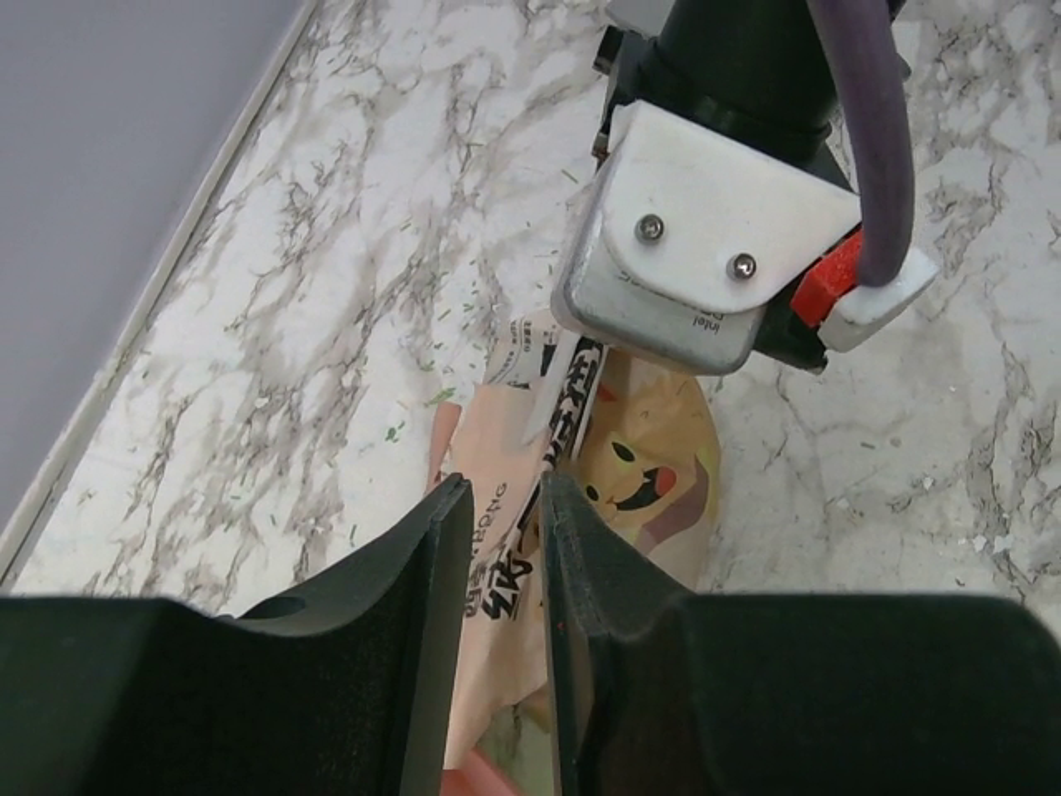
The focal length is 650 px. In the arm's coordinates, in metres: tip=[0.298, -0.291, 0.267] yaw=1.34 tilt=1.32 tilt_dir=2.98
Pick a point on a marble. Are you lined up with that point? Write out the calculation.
Marble: at (392, 216)
Going straight down, the gripper lands at: (637, 619)
Error right in the picture ~ -0.174 m
Error up in the picture ~ 0.319 m
Picture right, in the arm's axes = (cos(yaw), sin(yaw)) = (cos(1.34), sin(1.34)) = (0.229, 0.973)
Picture up, in the arm's axes = (-sin(yaw), cos(yaw)) = (-0.973, 0.229)
Move = error right * picture right + error up * picture up = -0.174 * (0.229, 0.973) + 0.319 * (-0.973, 0.229) = (-0.350, -0.096) m
Target = tip + move = (0.298, -0.291) + (-0.350, -0.096) = (-0.052, -0.387) m
Distance to move = sqrt((-0.350)**2 + (-0.096)**2) = 0.363 m
Lined up (within 0.02 m)? 0.363 >= 0.02, so no
